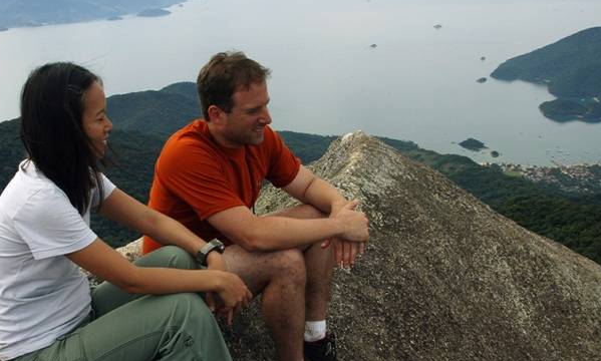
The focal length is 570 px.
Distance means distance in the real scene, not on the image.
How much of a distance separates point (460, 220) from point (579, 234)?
107ft

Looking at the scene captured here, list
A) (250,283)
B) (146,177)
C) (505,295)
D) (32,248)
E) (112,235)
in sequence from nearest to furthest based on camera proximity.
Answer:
1. (32,248)
2. (250,283)
3. (505,295)
4. (112,235)
5. (146,177)

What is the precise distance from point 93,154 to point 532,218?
4550cm

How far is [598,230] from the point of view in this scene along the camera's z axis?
4025cm

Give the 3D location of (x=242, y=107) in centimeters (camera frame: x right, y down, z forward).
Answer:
(-48, -58, 458)

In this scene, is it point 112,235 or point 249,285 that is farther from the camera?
point 112,235

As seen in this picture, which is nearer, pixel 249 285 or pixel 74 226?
pixel 74 226

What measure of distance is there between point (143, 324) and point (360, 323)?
348 centimetres

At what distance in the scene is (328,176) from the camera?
9805mm

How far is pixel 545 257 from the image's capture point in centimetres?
962

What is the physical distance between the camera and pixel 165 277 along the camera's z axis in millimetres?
3573

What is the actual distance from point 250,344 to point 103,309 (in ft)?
5.49

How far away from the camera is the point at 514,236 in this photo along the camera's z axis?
32.8ft

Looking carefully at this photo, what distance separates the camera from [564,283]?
920 centimetres

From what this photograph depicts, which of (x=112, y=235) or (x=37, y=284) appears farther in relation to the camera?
(x=112, y=235)

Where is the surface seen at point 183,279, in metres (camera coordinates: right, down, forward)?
(-0.78, 0.65, 3.65)

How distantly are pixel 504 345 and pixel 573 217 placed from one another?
39998 mm

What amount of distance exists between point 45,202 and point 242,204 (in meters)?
1.74

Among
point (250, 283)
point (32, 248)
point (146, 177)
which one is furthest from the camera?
point (146, 177)

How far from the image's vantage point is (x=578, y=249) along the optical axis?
36.1 metres

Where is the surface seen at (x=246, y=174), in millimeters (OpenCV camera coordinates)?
(-494, -47, 5051)

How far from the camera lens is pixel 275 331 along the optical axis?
4.33m

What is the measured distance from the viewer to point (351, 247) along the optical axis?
16.1ft
